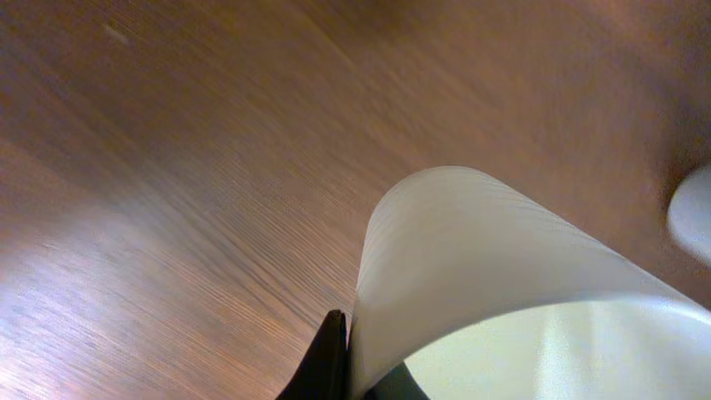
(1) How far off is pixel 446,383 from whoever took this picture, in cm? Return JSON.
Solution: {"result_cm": 11.9}
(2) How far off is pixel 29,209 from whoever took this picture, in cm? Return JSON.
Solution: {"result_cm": 25.2}
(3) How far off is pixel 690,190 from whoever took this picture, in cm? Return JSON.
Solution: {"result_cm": 21.4}
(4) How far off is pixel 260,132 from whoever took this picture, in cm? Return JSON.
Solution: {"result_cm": 23.1}
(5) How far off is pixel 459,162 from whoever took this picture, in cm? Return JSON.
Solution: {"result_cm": 22.9}
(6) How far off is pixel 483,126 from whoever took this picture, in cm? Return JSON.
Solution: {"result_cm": 22.3}
